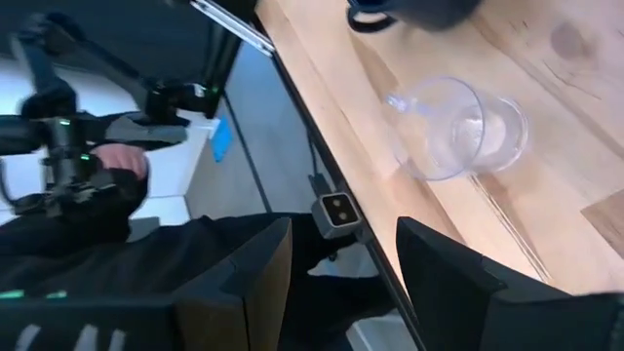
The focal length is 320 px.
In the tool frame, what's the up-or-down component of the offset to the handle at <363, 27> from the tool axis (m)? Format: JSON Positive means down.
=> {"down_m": -0.084}
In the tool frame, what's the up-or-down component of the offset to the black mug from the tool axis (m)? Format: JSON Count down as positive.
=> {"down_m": -0.090}
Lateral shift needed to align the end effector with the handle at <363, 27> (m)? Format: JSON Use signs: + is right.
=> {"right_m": 0.034}
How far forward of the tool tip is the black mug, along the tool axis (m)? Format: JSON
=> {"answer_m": 0.201}
